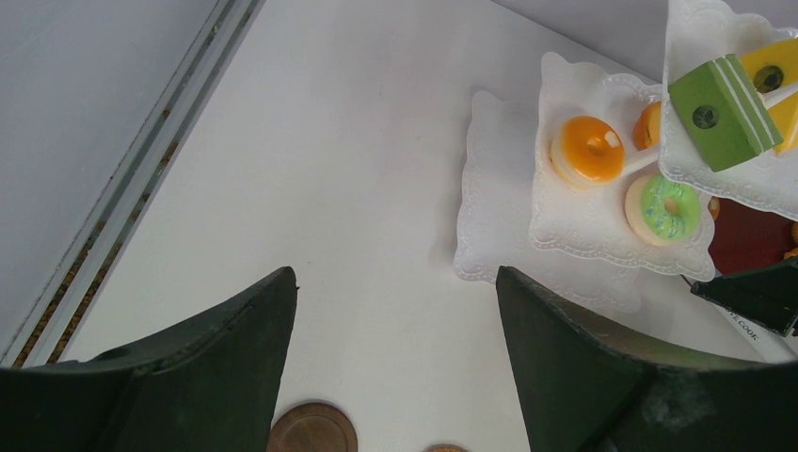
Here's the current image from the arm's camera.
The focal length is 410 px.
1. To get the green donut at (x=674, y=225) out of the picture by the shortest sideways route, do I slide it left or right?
right
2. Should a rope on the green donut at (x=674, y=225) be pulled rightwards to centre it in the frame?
no
